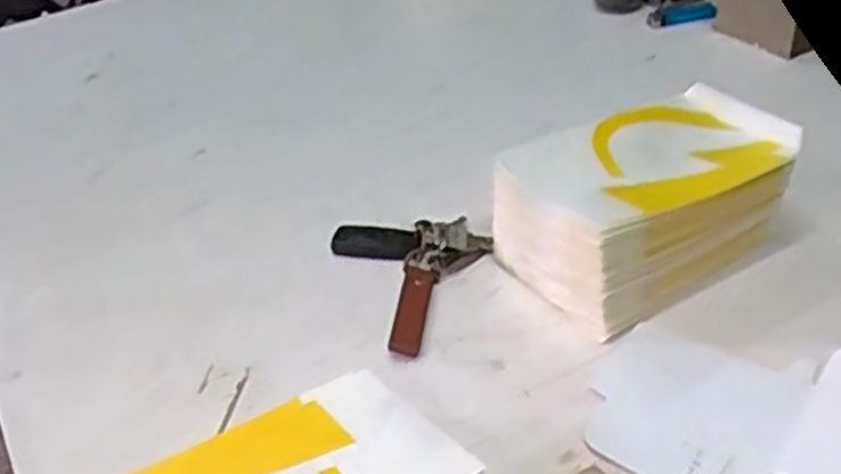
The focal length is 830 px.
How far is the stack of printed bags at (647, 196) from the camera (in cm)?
57.9
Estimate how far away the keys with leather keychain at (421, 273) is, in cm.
60.0
